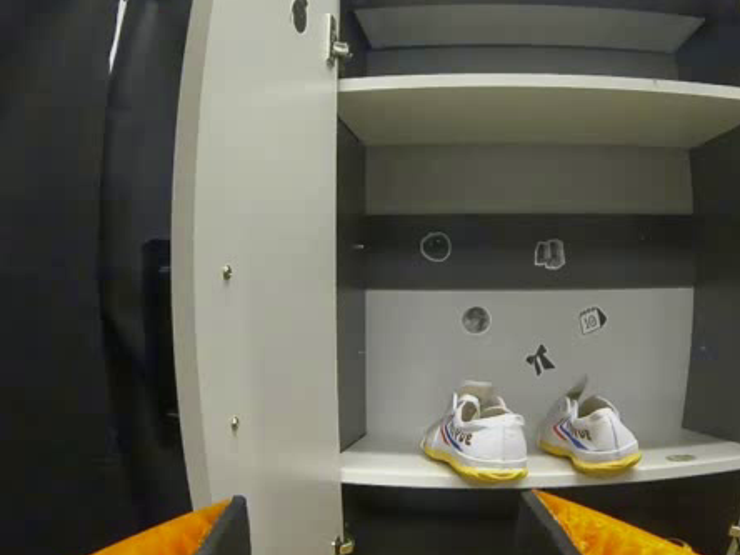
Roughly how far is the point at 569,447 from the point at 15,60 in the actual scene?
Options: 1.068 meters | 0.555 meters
1.068 meters
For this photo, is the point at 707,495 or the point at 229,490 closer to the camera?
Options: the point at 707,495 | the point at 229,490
the point at 229,490
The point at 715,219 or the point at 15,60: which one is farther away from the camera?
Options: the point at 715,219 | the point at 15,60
the point at 15,60
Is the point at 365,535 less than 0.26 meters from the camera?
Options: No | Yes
No
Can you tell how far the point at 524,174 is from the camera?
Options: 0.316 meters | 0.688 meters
0.688 meters
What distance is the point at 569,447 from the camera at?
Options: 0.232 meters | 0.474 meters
0.474 meters
